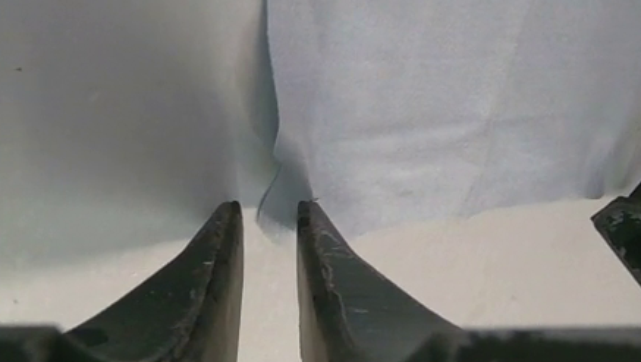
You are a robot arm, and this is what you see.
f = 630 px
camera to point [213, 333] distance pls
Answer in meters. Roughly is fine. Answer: Approx. 0.07 m.
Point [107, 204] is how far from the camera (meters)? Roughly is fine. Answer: Approx. 0.13 m.
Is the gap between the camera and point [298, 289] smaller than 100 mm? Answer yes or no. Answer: No.
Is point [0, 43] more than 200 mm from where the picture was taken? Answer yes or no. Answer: No.
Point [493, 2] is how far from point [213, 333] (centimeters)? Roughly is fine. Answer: Approx. 12 cm.
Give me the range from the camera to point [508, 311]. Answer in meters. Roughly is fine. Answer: Approx. 0.24 m.
